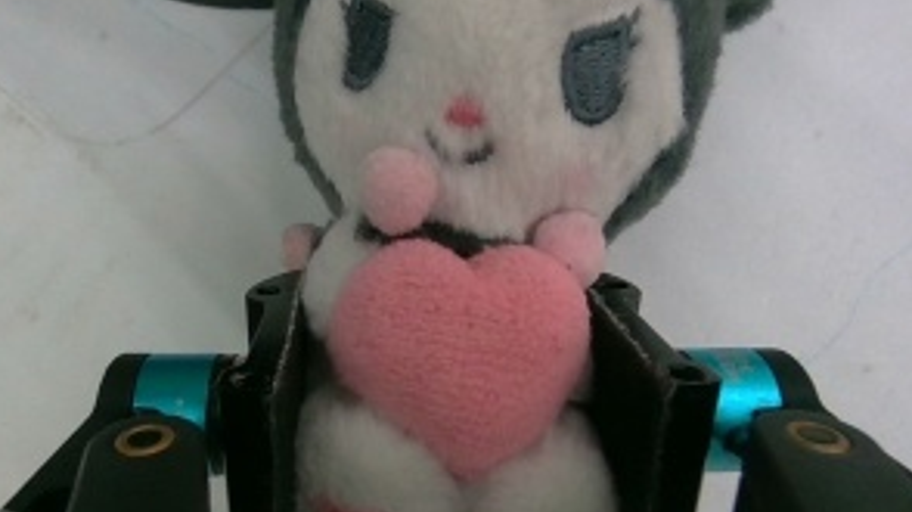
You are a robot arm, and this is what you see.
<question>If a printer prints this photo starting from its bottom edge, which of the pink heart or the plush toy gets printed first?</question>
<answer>The pink heart.</answer>
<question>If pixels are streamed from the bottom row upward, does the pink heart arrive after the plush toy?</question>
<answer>No.</answer>
